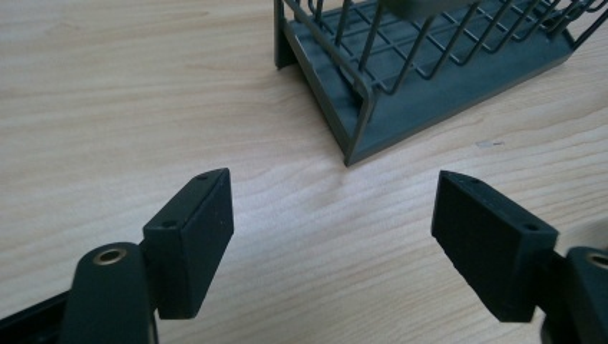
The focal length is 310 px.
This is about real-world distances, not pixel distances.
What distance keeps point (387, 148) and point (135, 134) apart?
0.507ft

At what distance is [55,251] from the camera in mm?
147

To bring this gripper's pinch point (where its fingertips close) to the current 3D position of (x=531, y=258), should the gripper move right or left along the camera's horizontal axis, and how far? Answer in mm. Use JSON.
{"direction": "right", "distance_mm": 38}

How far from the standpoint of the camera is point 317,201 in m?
0.175

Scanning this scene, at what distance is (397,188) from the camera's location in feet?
0.605

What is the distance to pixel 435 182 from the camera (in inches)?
7.45

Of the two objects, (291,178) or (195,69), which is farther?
(195,69)

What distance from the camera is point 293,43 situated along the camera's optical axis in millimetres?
193

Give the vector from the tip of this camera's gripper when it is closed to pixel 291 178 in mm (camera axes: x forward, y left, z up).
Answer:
(68, 17, 3)

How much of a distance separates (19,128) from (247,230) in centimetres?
14.5

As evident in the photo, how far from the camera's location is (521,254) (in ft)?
0.216

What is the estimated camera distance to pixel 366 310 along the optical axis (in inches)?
5.87

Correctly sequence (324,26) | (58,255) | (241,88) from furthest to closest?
(241,88), (324,26), (58,255)

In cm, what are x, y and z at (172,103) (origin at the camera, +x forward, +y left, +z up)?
(19.7, 8.3, 4.3)

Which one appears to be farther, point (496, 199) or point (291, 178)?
point (291, 178)

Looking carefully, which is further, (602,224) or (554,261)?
(602,224)

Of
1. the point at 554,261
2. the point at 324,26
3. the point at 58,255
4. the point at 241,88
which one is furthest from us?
the point at 241,88

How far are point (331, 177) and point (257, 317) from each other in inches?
3.35

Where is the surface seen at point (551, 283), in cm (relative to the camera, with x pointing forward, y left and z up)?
(6.4, -5.2, -2.3)

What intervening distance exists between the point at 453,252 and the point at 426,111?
0.127 meters

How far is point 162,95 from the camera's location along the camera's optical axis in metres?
0.200

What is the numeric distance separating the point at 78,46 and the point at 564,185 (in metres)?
0.339

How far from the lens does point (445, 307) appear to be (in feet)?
0.504

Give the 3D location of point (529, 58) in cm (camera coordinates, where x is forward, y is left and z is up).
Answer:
(23.0, -17.0, 8.5)

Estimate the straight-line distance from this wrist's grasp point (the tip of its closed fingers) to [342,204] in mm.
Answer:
65

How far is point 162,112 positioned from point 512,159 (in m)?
0.229

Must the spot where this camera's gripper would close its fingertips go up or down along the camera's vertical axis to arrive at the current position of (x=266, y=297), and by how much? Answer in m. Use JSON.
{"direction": "down", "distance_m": 0.053}
